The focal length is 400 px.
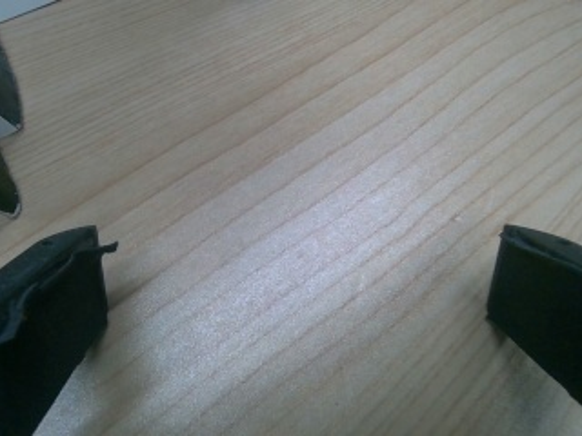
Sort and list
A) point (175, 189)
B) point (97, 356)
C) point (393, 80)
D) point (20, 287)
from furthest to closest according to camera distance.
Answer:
point (393, 80)
point (175, 189)
point (97, 356)
point (20, 287)

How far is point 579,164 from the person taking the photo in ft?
0.412

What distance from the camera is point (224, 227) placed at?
0.350 ft

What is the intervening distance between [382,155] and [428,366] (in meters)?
0.060

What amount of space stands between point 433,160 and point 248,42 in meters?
0.074

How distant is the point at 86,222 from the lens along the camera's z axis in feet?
0.341

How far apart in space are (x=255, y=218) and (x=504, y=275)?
0.197 feet

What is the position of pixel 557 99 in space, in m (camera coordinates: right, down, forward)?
(0.087, -0.039, 0.137)

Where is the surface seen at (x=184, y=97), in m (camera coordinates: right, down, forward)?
(-0.035, -0.039, 0.125)

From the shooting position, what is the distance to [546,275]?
0.077 m

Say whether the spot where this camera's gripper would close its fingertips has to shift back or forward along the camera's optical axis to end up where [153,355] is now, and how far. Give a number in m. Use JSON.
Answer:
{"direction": "back", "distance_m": 0.023}

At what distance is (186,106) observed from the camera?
12.4 cm

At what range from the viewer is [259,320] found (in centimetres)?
9.7

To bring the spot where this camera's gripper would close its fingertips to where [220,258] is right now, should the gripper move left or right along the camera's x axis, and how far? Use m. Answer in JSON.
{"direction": "left", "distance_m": 0.018}

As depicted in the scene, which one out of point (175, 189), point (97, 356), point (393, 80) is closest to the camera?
point (97, 356)

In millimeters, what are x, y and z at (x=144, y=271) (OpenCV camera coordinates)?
(-38, 14, 100)

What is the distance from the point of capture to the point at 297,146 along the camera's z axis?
12.0cm

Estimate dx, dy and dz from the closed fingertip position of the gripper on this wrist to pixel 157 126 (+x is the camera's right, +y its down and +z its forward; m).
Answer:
(-0.041, -0.036, 0.006)

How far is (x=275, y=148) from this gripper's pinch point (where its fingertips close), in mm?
29

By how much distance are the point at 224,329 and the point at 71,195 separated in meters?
0.058

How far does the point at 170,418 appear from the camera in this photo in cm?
8.6

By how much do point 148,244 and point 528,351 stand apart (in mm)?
92

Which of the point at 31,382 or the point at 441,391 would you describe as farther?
the point at 441,391

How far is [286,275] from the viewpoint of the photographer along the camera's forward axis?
0.103 m

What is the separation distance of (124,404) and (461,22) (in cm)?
16.4

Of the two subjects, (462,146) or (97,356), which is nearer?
(97,356)

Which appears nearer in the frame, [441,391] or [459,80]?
[441,391]
